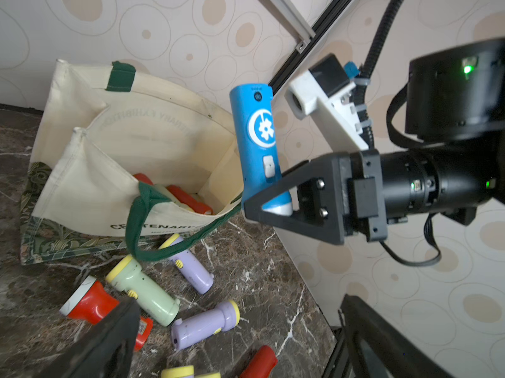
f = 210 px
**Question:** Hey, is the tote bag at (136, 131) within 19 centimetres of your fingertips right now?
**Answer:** nope

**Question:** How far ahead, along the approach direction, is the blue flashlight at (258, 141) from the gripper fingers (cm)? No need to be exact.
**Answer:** 12 centimetres

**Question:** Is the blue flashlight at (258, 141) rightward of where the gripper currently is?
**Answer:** yep

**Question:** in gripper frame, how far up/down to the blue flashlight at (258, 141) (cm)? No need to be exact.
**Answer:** up 4 centimetres

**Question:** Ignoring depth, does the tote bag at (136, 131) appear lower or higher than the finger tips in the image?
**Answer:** higher

